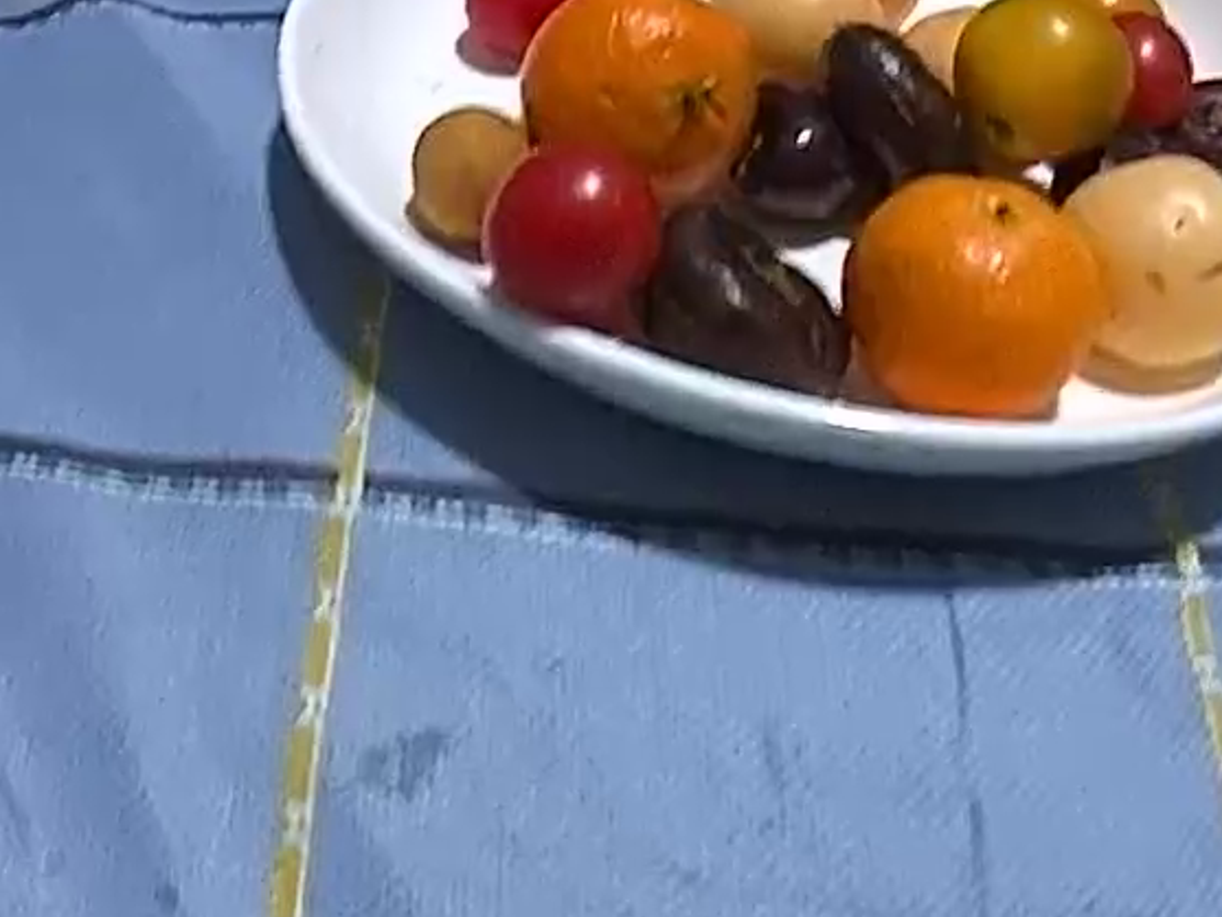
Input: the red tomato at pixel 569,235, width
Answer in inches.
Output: 1.1 inches.
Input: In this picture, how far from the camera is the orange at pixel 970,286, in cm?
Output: 21.9 centimeters.
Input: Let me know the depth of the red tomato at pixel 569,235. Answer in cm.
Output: 20.5 centimeters.
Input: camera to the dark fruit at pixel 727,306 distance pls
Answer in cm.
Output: 21.7 centimeters.
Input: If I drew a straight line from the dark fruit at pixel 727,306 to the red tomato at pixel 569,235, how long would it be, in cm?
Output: 3.0 centimeters.
